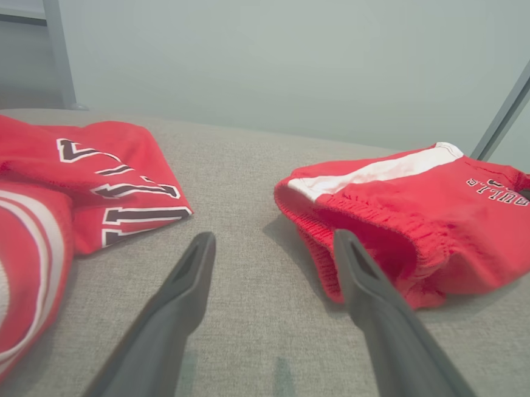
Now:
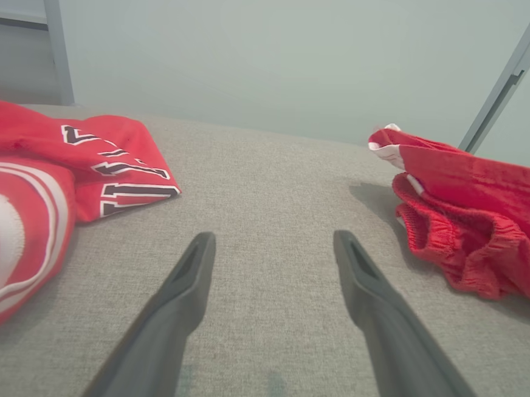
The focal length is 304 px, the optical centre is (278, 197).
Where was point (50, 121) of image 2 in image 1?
[44, 134]
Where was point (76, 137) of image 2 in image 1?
[74, 152]
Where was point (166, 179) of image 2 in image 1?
[176, 199]
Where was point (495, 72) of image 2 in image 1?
[518, 66]
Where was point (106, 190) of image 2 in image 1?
[108, 216]
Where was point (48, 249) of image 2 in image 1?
[39, 302]
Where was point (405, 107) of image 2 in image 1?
[422, 104]
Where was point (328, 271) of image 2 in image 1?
hidden
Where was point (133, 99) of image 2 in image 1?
[137, 99]
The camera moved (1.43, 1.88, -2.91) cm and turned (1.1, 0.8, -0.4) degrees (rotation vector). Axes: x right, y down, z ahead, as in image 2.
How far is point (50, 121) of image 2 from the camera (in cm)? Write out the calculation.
Same point in image 1: (44, 134)
Lens distortion: too large to triangulate
Estimated depth ~ 22.8 cm
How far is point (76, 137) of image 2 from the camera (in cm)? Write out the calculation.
Same point in image 1: (74, 152)
Lens distortion: small
With the camera's turn undone = (74, 152) rotated by (-1.1, -0.8, 0.4) degrees = (69, 156)
Shift in y = 156 - 137 = 19 px
Pixels from centre = 156 - 197 = -41 px
Depth = (focal length * move down - pixels from centre * move ahead) / shift = (304 * 1.88 - (-41) * (-2.91)) / 19 = (571.52 - 119.31) / 19 = 452.21 / 19 = 23.8 cm
